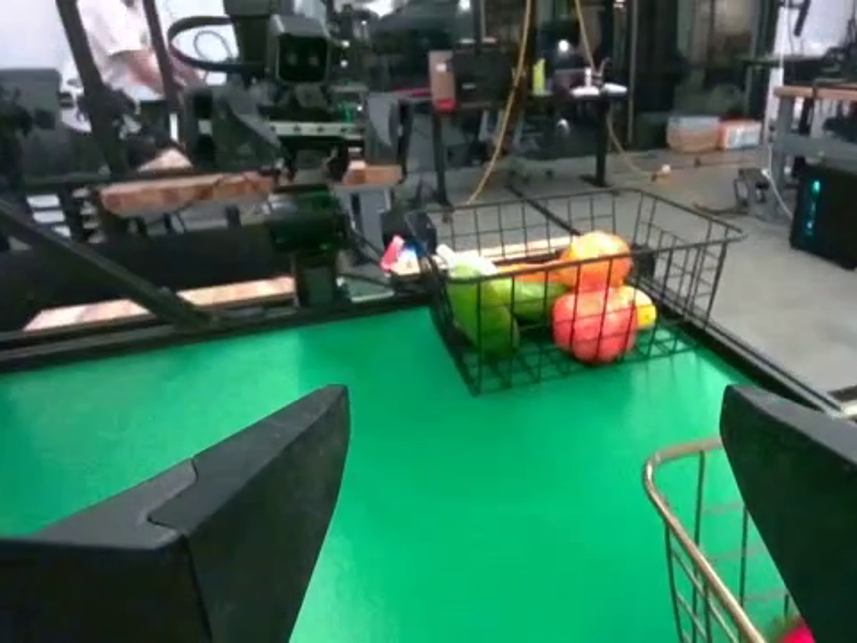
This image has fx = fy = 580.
Question: Is the fruit near (595, 315) positioned to the left or right of the gripper in this frame?
Options: right | left
Answer: right

Question: What is the depth gap between the gripper fingertips and the fruit near (595, 315), along the approach direction only?
Options: 15.0 inches | 3.7 inches | 9.4 inches | 5.9 inches
Answer: 15.0 inches

